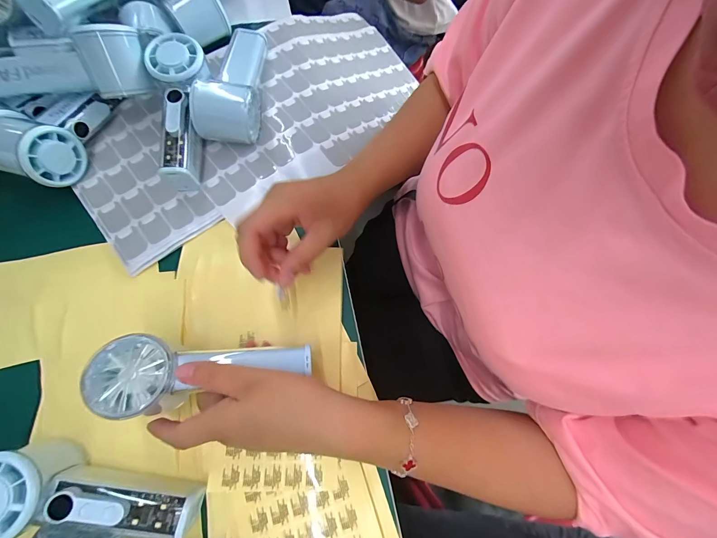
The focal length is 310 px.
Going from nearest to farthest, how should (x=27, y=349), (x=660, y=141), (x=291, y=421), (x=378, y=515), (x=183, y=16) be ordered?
(x=660, y=141) < (x=291, y=421) < (x=378, y=515) < (x=27, y=349) < (x=183, y=16)

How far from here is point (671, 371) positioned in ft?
0.51

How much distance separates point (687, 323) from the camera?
151 millimetres

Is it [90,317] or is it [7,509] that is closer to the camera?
[7,509]

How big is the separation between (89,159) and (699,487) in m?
0.56

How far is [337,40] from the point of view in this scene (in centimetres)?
44.8

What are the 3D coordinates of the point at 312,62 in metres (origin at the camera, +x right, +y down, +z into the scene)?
(-0.060, -0.267, 0.406)

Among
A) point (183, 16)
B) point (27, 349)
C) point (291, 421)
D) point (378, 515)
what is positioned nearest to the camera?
point (291, 421)

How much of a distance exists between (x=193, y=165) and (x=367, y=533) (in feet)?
1.22

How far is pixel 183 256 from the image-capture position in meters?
0.32

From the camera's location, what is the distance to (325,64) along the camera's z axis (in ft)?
1.37

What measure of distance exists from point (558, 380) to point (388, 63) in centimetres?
47.8

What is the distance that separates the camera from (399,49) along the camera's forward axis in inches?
27.35

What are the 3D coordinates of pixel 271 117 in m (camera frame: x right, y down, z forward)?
(-0.103, -0.180, 0.372)

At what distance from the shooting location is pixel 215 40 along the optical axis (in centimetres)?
40.5

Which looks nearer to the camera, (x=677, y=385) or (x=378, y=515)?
(x=677, y=385)

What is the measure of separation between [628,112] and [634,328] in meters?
0.11

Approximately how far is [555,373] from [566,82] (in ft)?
0.56

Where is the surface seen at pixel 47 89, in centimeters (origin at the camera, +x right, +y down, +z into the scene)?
(-31.6, -18.2, 31.9)

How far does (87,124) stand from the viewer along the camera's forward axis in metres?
0.35

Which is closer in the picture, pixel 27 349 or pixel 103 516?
pixel 103 516

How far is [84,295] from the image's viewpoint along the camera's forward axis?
302 millimetres

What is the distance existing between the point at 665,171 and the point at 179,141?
1.243 ft
